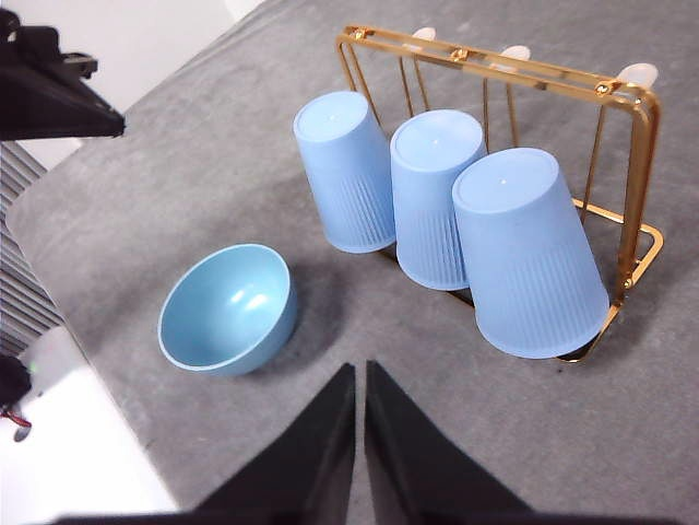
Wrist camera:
Ignore everything else; how wide is the blue bowl @ (227, 310)? Measure in inches. Tell me briefly.

I'd put it at 5 inches.

Quick one: depth of the cupboard @ (639, 166)? Measure in inches. Tell me briefly.

About 10 inches.

The blue bowl @ (227, 310) — depth? Measure in inches. Tell me briefly.

It's about 18 inches away.

